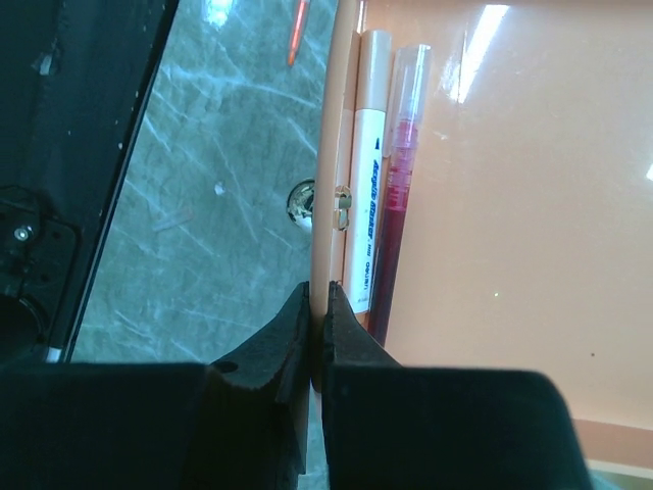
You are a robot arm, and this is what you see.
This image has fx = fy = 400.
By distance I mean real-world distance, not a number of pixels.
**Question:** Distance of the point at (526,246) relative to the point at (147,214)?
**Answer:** I get 290 mm.

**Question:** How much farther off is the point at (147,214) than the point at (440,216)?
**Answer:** Estimated 161 mm.

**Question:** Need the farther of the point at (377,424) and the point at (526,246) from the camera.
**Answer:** The point at (526,246) is farther.

